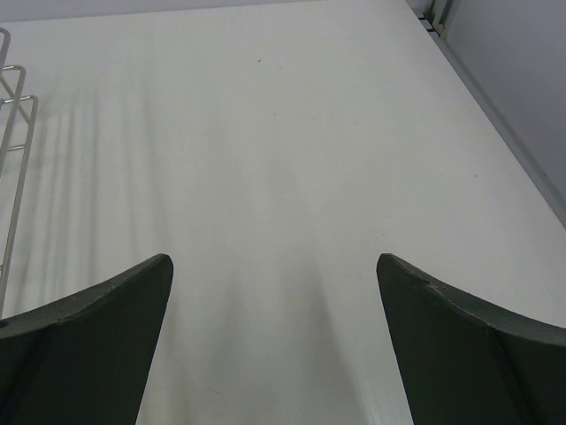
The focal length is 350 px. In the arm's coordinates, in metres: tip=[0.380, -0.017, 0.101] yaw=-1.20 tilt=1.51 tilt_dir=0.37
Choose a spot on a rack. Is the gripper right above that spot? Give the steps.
Rack: pixel (14, 102)
Going straight down, the gripper lands at: (276, 328)
Offset right in the image: about -0.236 m
Offset up in the image: about 0.195 m
Image right, in the arm's axes = (cos(yaw), sin(yaw)) = (cos(-1.20), sin(-1.20)) = (0.362, -0.932)
Image up, in the arm's axes = (-sin(yaw), cos(yaw)) = (0.932, 0.362)
Move = offset right * image right + offset up * image up = -0.236 * (0.362, -0.932) + 0.195 * (0.932, 0.362) = (0.096, 0.291) m
Target = tip + move = (0.380, -0.017) + (0.096, 0.291) = (0.476, 0.274) m
Length of the move = sqrt(0.096^2 + 0.291^2) = 0.306 m
Lined up (within 0.02 m)? 0.306 >= 0.02, so no
